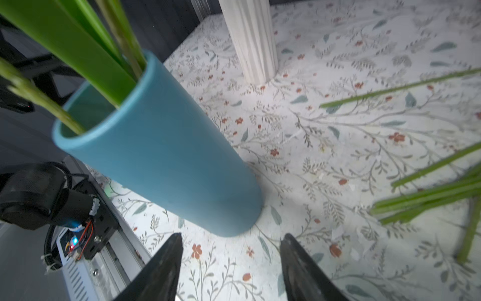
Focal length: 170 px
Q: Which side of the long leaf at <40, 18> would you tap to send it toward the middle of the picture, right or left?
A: left
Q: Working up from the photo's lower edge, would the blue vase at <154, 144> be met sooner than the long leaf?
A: yes
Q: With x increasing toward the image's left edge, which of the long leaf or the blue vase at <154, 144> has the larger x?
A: the long leaf
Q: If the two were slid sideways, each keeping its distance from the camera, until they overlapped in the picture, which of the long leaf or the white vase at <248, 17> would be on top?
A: the long leaf
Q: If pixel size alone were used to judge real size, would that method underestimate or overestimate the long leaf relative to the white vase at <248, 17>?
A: overestimate
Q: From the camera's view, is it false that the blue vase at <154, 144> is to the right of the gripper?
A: yes
